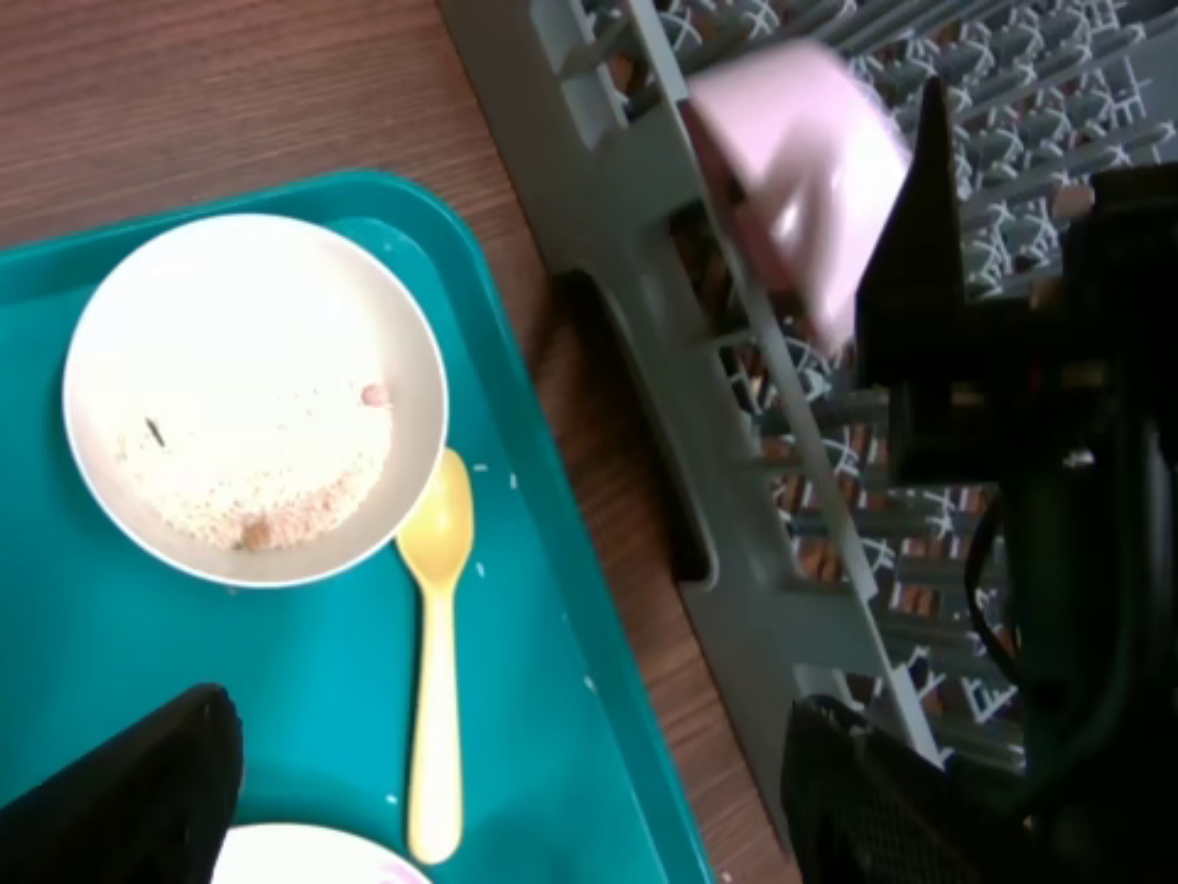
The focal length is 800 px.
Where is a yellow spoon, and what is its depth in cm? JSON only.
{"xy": [440, 529], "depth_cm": 31.4}
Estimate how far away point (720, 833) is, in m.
0.376
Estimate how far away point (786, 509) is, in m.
0.305
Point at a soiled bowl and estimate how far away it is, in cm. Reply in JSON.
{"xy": [195, 290], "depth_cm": 27.0}
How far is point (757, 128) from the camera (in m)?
0.262
